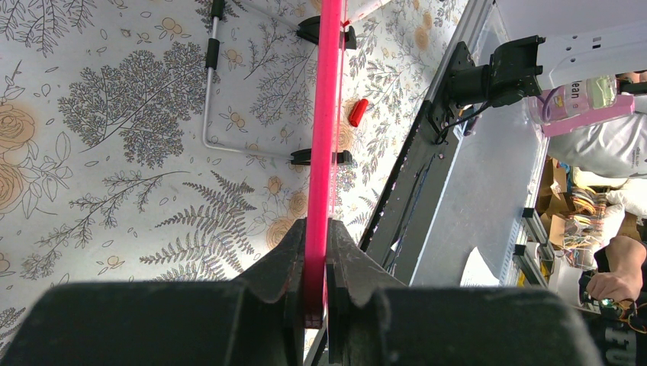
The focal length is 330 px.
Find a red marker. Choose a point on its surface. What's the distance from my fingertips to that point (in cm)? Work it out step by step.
Where the fingertips would meet: at (320, 227), depth ≈ 14.9 cm
Red marker: at (360, 106), depth ≈ 43.1 cm
Ahead = object depth - fingertip depth = 43.1 - 14.9 = 28.2 cm
Right of the fingertips ≈ 4.9 cm
Down from the fingertips ≈ -12.4 cm
Distance = sqrt(ahead^2 + right^2 + down^2) = sqrt(28.2^2 + 4.9^2 + (-12.4)^2) = 31.2 cm
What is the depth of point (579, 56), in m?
0.44
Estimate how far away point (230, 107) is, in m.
0.32
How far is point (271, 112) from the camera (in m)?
0.35
